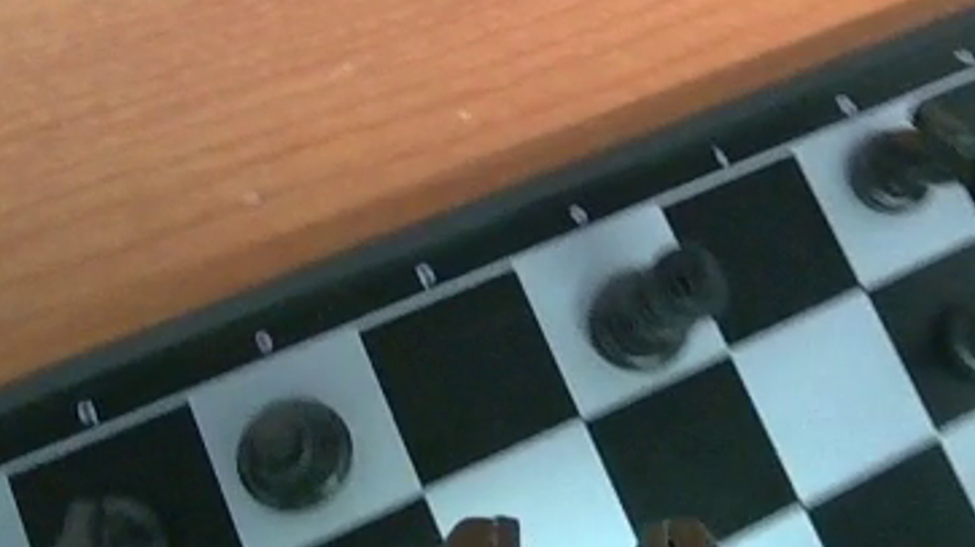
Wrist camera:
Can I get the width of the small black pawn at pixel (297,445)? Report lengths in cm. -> The small black pawn at pixel (297,445) is approximately 1.9 cm in width.
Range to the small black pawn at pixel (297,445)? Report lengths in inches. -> The distance from the camera to the small black pawn at pixel (297,445) is 6.9 in.
